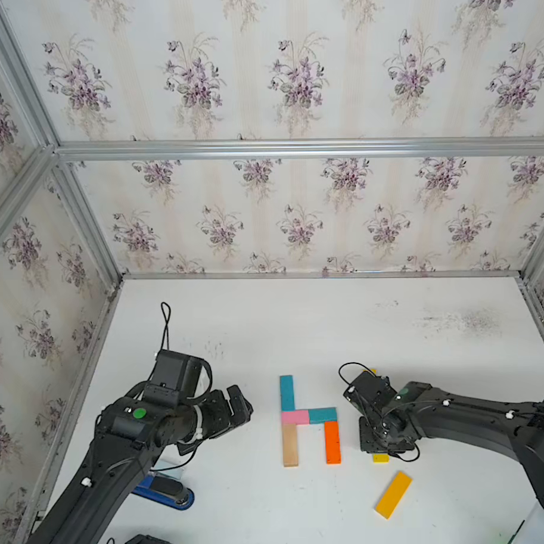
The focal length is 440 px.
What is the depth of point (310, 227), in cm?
116.6
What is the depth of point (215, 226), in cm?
114.9
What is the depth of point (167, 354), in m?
0.60
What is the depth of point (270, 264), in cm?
124.4
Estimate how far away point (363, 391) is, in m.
0.73
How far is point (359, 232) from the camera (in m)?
1.18
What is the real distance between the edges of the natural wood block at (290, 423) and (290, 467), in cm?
9.1
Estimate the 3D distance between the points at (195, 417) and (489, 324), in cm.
80.4
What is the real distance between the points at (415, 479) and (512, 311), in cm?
55.4
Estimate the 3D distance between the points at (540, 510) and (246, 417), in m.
0.42
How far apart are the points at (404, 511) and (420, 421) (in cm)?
30.2
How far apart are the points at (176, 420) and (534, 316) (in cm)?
99.0
